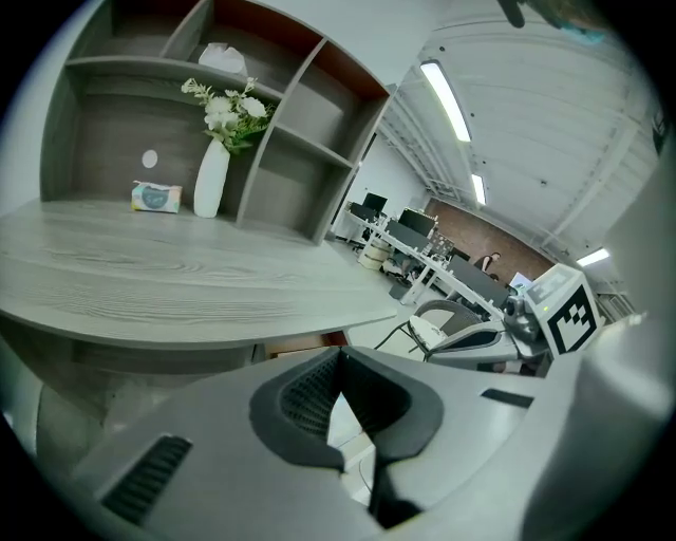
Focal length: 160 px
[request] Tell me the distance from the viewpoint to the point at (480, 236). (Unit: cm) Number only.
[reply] 366
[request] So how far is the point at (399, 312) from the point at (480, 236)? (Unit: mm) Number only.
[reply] 3913
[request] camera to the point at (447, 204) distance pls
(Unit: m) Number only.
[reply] 4.34
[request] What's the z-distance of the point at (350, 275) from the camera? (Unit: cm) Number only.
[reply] 43
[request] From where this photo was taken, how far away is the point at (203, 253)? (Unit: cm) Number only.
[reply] 22
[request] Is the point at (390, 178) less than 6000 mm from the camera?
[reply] Yes.
